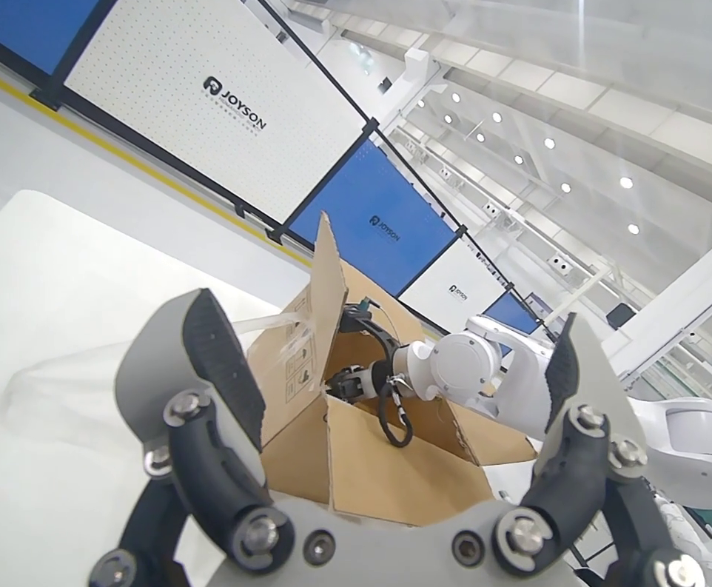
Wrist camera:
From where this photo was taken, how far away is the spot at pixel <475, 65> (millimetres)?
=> Approx. 8278 mm.
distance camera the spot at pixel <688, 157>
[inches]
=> Approx. 228.5 in.
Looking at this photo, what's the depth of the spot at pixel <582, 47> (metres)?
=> Approx. 6.429 m.
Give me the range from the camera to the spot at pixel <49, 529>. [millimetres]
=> Approx. 276 mm.
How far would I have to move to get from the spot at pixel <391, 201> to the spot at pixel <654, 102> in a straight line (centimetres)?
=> Approx. 723.9 cm.
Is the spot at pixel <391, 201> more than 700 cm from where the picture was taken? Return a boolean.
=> False
